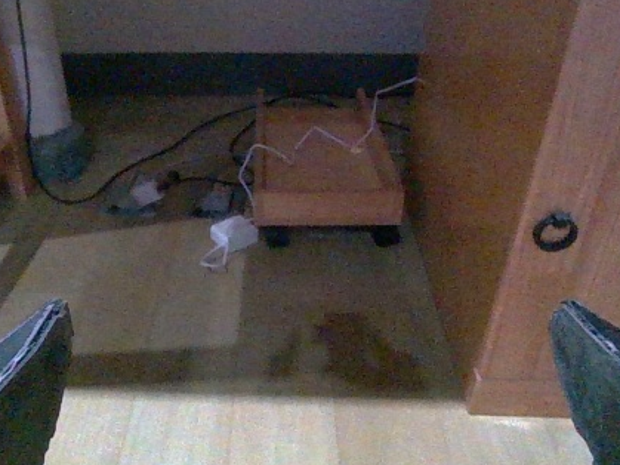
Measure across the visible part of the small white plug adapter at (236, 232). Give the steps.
True size ≈ 7.5 cm
Edges: (213, 242), (253, 226)
Apparent size = √((253 - 213)² + (242 - 226)²) = 43 px
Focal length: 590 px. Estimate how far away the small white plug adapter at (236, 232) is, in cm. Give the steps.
Distance = focal length × true size / apparent size = 590 × 7.5 / 43 = 102.9 cm
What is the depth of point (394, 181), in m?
1.048
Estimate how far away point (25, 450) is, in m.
0.084
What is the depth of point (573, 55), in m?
0.482
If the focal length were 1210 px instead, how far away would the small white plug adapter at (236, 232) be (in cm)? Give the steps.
Distance = focal length × true size / apparent size = 1210 × 7.5 / 43 = 211.0 cm
